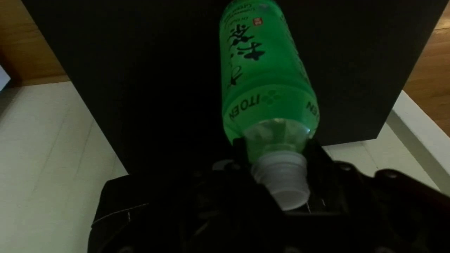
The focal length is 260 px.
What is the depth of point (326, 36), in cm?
36.4
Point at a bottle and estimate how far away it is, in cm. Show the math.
Position in the image: (269, 100)
Opposite edges: (222, 106), (317, 103)
Apparent size = sqrt((317 - 222)**2 + (106 - 103)**2) = 95 px
True size ~ 6.2 cm
Distance = focal length * true size / apparent size = 260 * 6.2 / 95 = 17.0 cm
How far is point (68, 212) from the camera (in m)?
0.533
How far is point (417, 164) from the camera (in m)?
0.568
